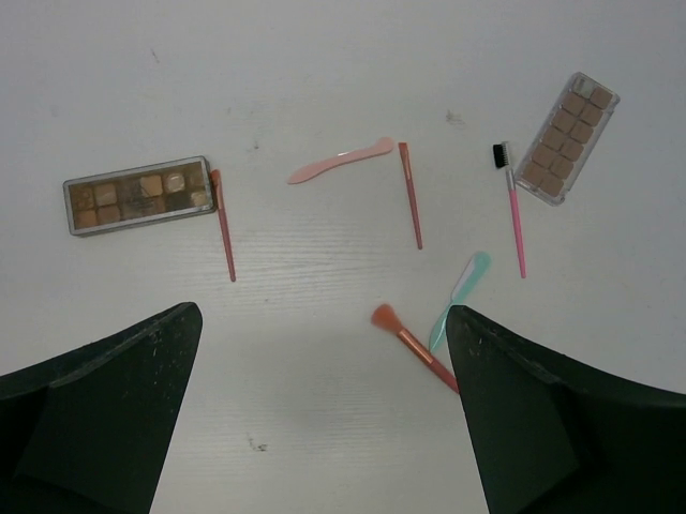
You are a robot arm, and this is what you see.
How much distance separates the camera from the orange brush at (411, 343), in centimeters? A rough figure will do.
Somewhere near 38 cm.
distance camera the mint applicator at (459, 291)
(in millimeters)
Somewhere near 390 mm.
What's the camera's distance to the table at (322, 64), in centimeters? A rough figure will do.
40 cm.
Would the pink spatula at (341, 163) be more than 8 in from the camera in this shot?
yes
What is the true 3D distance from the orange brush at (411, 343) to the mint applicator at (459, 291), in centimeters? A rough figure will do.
Looks like 7 cm.
